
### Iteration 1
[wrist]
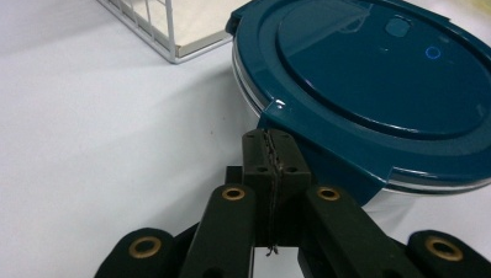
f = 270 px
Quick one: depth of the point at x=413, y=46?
14.0cm.

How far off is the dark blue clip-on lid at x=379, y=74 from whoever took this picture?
11.4cm.

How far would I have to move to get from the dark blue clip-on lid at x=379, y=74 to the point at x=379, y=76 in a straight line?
0.2cm.

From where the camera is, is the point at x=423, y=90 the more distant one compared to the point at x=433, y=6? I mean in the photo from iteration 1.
No.

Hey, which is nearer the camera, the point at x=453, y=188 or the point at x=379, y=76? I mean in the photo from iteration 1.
The point at x=453, y=188.


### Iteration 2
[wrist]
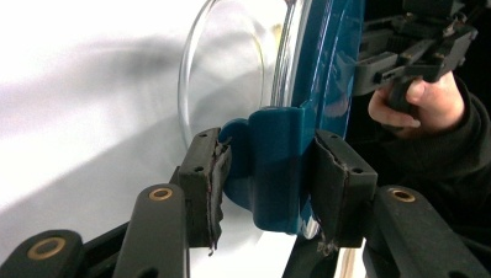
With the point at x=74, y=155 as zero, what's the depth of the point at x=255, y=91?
13.2cm.

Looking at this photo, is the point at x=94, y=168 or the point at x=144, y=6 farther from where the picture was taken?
The point at x=144, y=6.

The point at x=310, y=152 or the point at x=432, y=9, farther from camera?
The point at x=432, y=9.

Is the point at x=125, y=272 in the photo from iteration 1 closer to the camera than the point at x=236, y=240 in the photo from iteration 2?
Yes.

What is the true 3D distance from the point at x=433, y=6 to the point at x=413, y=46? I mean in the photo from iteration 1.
27.6cm.

